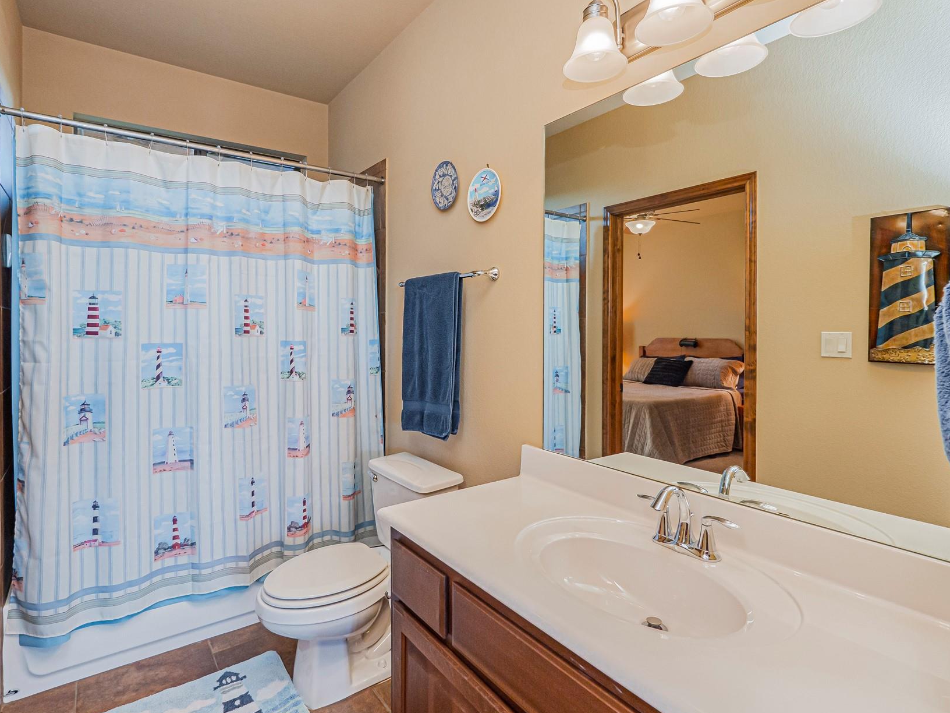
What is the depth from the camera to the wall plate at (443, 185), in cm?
203.8
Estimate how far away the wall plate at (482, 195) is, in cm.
183.1
